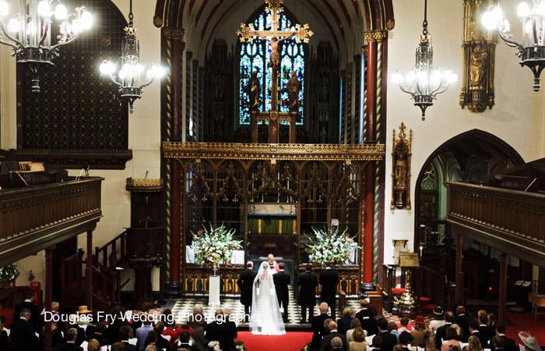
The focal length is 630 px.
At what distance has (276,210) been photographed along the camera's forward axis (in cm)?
2380

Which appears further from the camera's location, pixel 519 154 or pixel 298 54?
pixel 298 54

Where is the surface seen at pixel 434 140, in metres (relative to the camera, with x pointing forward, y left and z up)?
(18.66, -4.83, 1.05)

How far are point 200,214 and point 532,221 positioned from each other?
14.3m

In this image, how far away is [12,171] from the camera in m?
11.4

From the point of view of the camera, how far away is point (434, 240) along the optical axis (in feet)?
73.5

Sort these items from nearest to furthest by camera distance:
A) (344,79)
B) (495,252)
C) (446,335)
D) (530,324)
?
(446,335) < (530,324) < (495,252) < (344,79)

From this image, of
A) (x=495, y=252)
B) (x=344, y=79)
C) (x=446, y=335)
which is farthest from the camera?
(x=344, y=79)

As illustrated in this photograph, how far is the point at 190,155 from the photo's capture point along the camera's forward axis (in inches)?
725

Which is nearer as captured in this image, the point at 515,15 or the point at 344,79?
the point at 515,15

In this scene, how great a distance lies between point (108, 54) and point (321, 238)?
8430 mm

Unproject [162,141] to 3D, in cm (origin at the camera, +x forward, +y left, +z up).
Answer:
(1853, 326, 100)

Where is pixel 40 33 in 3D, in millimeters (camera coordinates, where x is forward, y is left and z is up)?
(9148, 3381, 2063)

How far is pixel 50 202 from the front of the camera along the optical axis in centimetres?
1258

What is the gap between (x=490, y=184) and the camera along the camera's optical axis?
14.3 meters

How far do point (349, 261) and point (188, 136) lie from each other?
8506 mm

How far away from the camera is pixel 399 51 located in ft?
61.1

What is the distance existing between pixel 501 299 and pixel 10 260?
943cm

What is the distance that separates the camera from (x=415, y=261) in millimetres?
17375

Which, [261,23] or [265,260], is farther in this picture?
[261,23]

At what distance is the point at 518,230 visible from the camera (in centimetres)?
1189

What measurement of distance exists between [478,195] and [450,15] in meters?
6.75

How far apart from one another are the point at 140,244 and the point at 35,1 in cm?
946
